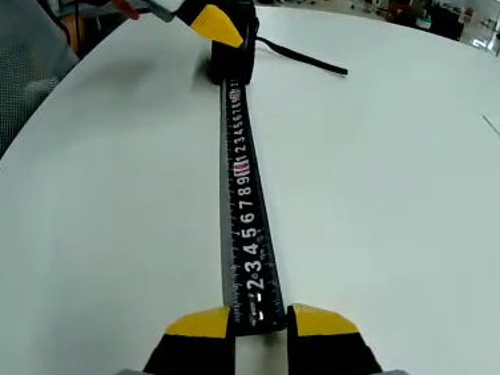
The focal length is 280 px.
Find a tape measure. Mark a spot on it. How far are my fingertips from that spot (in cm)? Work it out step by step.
Where the fingertips would meet: at (272, 303), depth: about 12.5 cm
Tape measure: at (258, 307), depth: about 11.7 cm
Ahead = object depth - fingertip depth = 11.7 - 12.5 = -0.8 cm
Right of the fingertips: about -0.6 cm
Down from the fingertips: about -0.2 cm
Distance = sqrt(ahead^2 + right^2 + down^2) = sqrt((-0.8)^2 + (-0.6)^2 + (-0.2)^2) = 1.0 cm
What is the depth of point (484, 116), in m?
0.313
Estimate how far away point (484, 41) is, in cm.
344.5
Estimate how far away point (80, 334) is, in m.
0.106
